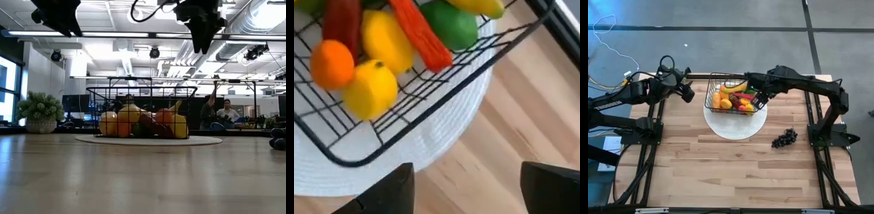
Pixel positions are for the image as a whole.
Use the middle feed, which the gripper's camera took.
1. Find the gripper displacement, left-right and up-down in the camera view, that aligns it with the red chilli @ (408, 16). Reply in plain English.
To center the red chilli @ (408, 16) on the tool axis, the gripper moves 0.045 m left and 0.060 m up.
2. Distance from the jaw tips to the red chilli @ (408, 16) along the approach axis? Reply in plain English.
Looking down the gripper's axis, the fingertips are behind the red chilli @ (408, 16) by 0.197 m.
